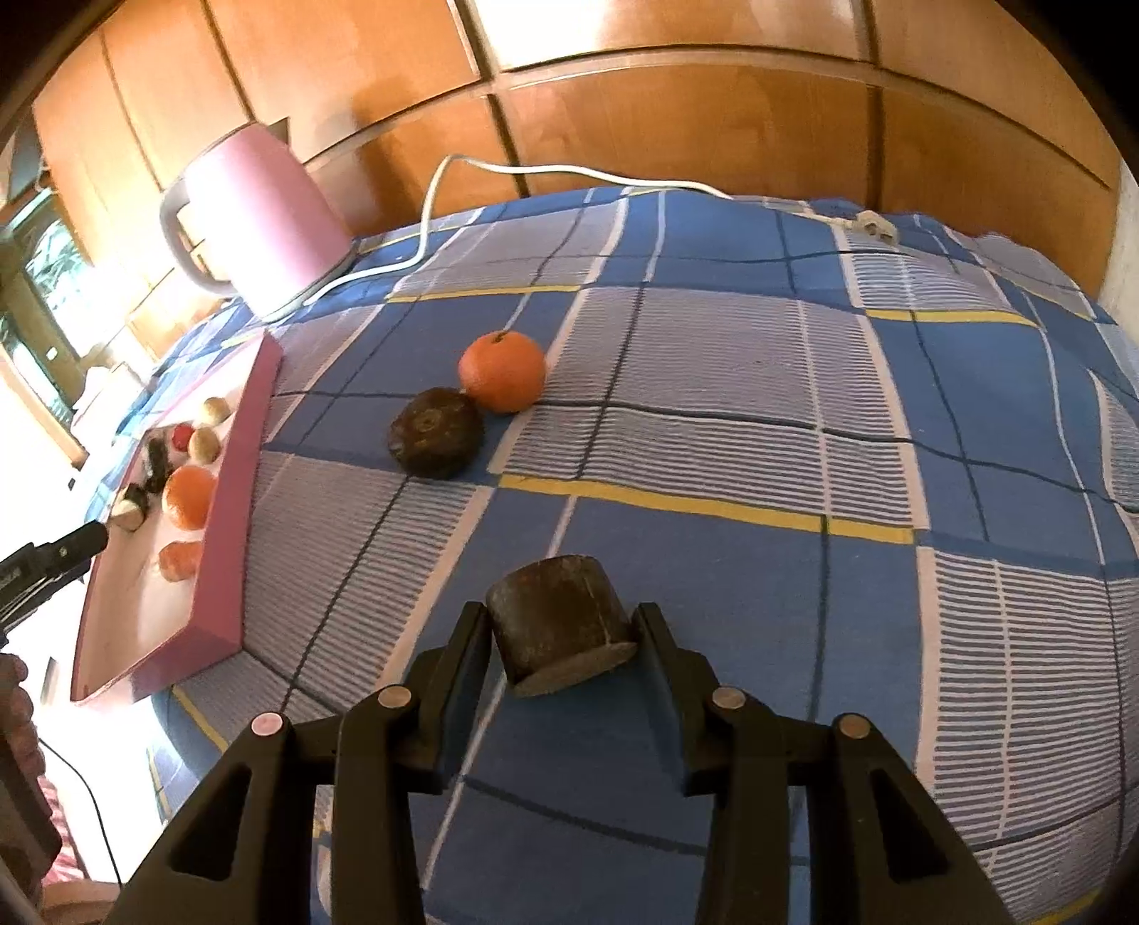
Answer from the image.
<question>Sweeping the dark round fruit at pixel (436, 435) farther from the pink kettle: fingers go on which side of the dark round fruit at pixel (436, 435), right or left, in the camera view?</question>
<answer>left</answer>
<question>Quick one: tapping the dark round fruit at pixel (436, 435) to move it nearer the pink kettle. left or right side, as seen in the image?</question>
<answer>right</answer>
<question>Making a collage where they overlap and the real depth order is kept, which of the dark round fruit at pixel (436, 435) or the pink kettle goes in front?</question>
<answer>the dark round fruit</answer>
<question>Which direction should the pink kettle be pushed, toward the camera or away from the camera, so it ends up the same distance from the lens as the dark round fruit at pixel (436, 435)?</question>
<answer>toward the camera</answer>
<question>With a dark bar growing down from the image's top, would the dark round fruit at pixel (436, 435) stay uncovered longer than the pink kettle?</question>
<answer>yes</answer>
